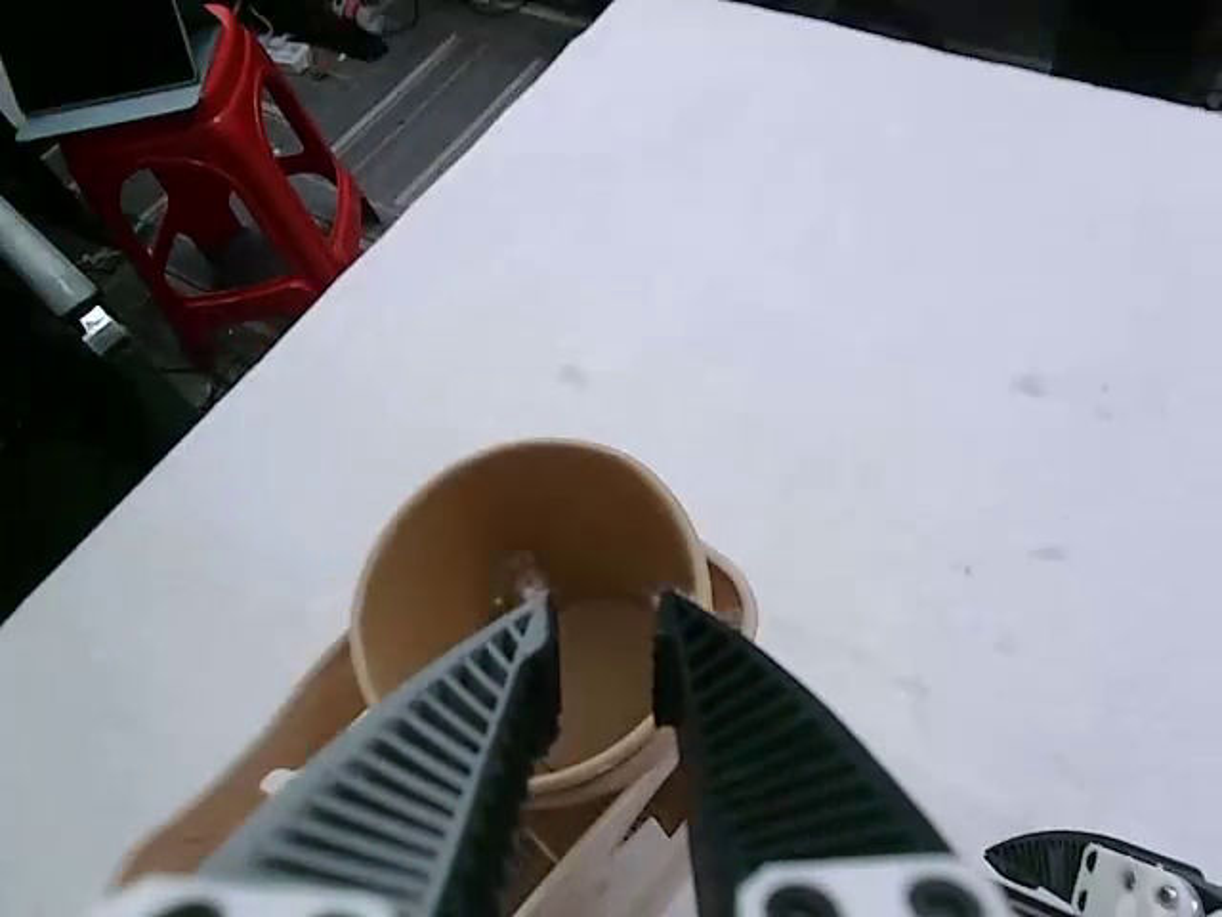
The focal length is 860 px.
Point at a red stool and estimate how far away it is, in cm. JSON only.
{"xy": [210, 153], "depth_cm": 112.4}
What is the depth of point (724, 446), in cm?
39.4
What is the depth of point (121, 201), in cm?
117.8
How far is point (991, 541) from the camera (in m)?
0.350
